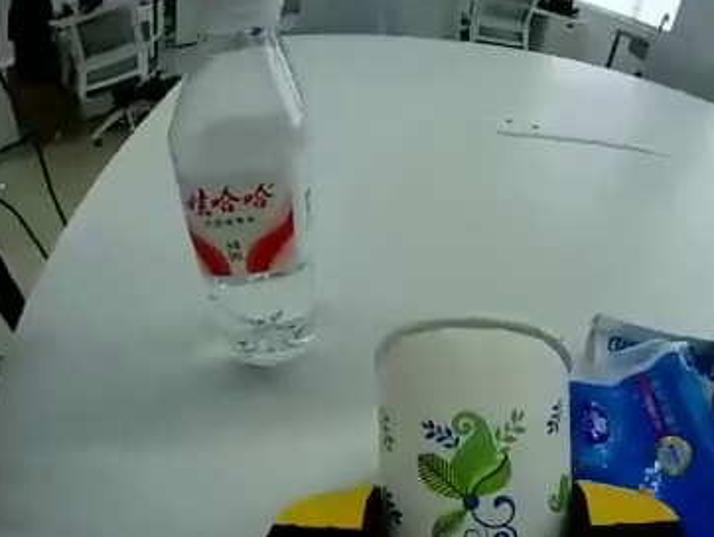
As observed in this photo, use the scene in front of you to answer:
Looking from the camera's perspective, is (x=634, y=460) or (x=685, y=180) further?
(x=685, y=180)

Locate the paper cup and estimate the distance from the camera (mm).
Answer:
(472,474), 84 mm

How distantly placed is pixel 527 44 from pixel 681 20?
127.0cm

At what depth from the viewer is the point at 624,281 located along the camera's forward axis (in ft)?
0.848

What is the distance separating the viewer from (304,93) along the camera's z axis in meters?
0.532

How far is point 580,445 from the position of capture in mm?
145

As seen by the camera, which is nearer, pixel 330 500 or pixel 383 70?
pixel 330 500

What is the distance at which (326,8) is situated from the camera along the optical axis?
3.072 ft

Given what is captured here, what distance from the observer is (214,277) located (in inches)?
6.67

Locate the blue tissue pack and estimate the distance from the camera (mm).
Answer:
[673, 451], 131 mm

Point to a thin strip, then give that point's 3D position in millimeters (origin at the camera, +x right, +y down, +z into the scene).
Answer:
(578,139), at (271, -173, 459)

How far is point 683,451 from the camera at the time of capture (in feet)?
0.422

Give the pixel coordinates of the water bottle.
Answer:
(243, 190)

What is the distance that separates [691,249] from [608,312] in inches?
6.33

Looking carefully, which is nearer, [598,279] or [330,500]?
[330,500]

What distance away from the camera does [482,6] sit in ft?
8.736

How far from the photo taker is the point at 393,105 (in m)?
0.497

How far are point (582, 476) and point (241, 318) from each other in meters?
0.163

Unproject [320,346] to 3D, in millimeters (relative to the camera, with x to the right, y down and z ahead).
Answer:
(-20, 41, 220)

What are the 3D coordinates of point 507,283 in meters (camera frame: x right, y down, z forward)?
(0.097, 0.009, 0.255)

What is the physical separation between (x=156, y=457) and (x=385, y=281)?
16.7 centimetres

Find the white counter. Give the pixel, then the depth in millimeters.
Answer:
(626, 231), 307 millimeters
